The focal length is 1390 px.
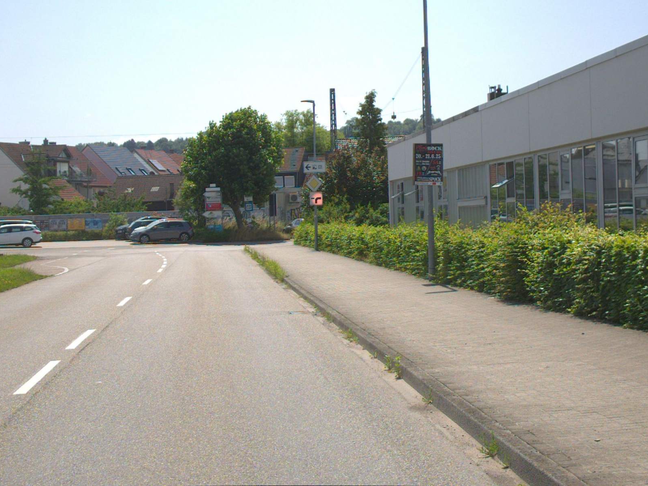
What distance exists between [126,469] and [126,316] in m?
13.6

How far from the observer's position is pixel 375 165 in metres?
74.8

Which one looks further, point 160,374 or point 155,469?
point 160,374

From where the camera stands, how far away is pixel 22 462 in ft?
28.6

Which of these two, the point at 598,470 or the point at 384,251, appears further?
the point at 384,251

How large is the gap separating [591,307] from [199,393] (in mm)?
6895

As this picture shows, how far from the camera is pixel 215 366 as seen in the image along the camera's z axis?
14463mm

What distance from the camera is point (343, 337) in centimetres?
1816

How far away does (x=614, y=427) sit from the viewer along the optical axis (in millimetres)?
9036

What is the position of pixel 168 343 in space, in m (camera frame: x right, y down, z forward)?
(-1.94, 1.24, 17.28)

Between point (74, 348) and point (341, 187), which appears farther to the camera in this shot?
point (341, 187)

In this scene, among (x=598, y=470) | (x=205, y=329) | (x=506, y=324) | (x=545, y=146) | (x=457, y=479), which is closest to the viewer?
(x=598, y=470)

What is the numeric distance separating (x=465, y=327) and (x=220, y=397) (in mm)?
5964

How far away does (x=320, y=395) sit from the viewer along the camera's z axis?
478 inches

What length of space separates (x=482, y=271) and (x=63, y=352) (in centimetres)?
1120

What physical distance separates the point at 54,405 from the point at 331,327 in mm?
8937

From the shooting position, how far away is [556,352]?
1374 cm

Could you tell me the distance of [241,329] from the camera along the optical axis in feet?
64.3

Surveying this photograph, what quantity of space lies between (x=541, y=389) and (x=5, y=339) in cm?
963

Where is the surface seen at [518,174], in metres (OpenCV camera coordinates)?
(4.94, -1.73, 35.44)

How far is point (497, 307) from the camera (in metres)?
20.5

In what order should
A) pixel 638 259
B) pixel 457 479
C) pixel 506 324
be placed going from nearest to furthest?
pixel 457 479 → pixel 638 259 → pixel 506 324

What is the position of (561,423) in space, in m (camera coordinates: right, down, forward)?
(1.60, 1.20, 9.34)
